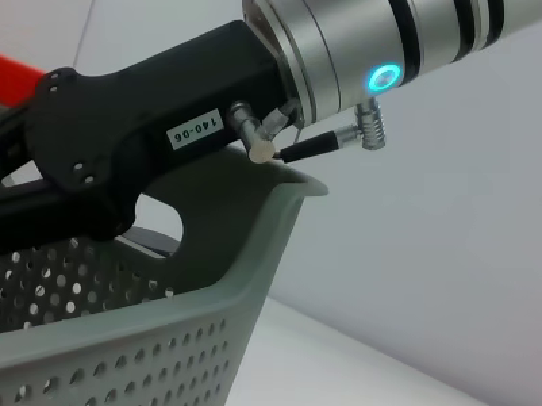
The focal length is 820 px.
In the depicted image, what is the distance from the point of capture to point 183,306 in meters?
0.239

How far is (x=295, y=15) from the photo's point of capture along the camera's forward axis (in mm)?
286

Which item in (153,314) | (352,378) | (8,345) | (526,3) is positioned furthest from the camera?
(352,378)

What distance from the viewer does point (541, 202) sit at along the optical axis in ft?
2.597

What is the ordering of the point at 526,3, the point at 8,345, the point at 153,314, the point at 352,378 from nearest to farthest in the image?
the point at 8,345
the point at 153,314
the point at 526,3
the point at 352,378

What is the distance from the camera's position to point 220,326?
0.289 meters

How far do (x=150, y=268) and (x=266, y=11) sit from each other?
5.80 inches

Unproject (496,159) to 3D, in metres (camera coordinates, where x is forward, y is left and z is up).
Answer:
(0.804, -0.212, 0.042)

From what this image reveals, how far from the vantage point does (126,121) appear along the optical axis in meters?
0.286

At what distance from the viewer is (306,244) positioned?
2.885 feet

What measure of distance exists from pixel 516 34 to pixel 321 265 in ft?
0.970

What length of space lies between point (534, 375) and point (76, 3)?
21.42 inches

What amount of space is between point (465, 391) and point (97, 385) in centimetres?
66.4

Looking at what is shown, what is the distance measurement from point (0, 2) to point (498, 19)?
0.298m

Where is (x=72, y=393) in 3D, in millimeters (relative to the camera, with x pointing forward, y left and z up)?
(206, 50, -48)

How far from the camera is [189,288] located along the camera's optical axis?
0.376m

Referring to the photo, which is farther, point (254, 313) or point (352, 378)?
point (352, 378)

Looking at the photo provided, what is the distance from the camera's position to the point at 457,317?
824mm

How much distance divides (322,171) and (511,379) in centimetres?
26.9

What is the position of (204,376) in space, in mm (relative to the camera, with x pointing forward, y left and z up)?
(296, 24, -62)

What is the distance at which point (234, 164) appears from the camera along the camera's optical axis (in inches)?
14.35

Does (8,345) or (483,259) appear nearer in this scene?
(8,345)

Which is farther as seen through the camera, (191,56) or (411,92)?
(411,92)
